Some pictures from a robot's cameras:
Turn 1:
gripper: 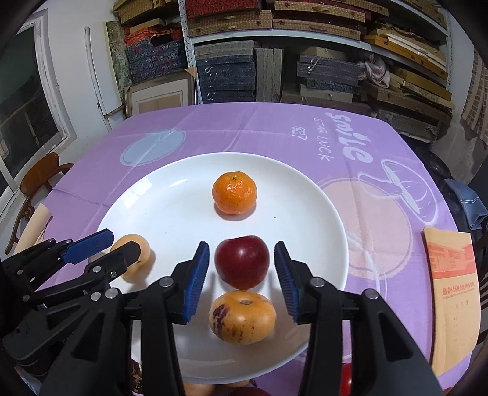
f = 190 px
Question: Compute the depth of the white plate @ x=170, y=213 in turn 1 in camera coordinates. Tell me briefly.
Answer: About 22.3 cm from the camera.

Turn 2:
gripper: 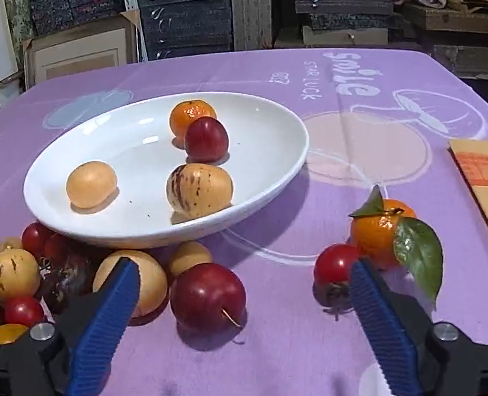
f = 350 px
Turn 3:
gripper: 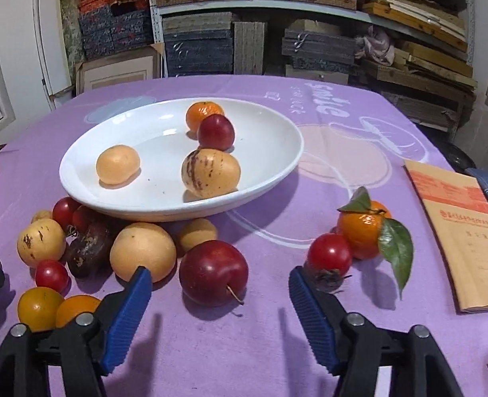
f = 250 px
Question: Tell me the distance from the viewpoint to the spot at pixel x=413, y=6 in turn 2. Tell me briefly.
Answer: About 111.6 cm.

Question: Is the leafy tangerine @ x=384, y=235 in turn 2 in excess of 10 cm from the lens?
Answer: yes

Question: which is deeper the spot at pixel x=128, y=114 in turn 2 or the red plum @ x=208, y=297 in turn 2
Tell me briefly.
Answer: That would be the spot at pixel x=128, y=114 in turn 2.

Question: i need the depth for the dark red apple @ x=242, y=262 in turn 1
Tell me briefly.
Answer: Estimated at 12.2 cm.

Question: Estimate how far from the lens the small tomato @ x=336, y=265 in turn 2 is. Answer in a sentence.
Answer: The camera is 18.7 cm from the small tomato @ x=336, y=265 in turn 2.

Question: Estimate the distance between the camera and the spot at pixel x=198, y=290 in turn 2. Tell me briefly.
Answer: Its depth is about 17.4 cm.

